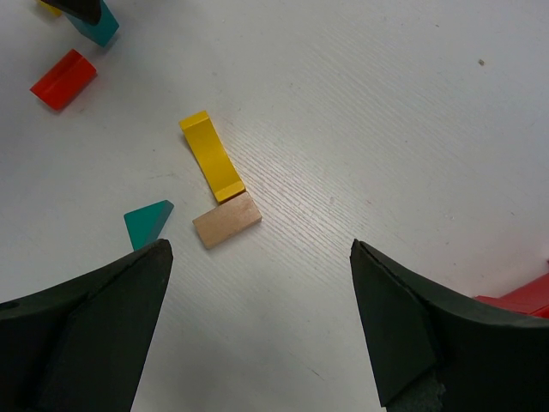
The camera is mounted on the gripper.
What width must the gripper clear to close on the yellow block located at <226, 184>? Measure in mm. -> 25 millimetres
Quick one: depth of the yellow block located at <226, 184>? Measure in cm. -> 26.9 centimetres
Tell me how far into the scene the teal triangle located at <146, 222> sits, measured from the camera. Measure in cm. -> 25.9 centimetres
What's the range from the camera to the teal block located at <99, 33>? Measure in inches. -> 11.3 inches
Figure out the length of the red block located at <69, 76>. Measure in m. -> 0.049 metres
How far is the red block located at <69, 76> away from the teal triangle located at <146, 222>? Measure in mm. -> 145 millimetres
